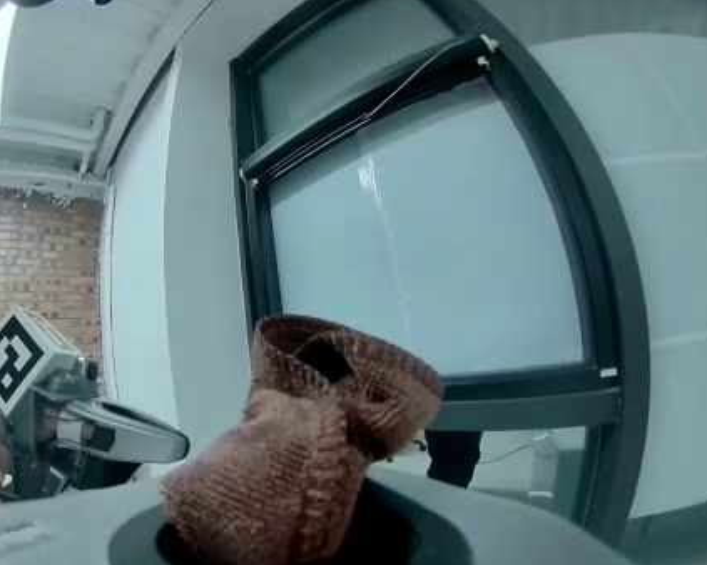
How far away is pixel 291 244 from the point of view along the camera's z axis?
0.85 metres

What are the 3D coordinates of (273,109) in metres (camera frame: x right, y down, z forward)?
(-0.281, -0.704, 0.910)

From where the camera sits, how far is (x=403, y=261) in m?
0.68

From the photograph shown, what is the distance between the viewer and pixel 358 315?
27.83 inches

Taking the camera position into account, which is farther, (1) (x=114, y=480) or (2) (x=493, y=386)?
(2) (x=493, y=386)

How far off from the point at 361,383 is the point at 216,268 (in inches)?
31.40

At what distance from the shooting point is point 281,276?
0.85m

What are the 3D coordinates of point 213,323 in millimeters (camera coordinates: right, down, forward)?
(-420, 115, 675)

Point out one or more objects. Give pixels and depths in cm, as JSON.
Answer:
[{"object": "cloth", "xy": [308, 438], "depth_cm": 5.6}]

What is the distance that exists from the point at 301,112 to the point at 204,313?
2.513ft

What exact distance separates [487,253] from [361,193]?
14.94 inches

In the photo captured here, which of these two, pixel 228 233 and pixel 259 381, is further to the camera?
pixel 228 233

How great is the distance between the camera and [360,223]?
0.75m

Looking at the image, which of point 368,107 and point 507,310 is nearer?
point 507,310

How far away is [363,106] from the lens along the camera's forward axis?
699mm

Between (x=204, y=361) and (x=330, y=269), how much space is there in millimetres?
468

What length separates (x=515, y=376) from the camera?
0.47m

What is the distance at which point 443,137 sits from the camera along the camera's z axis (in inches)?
26.48
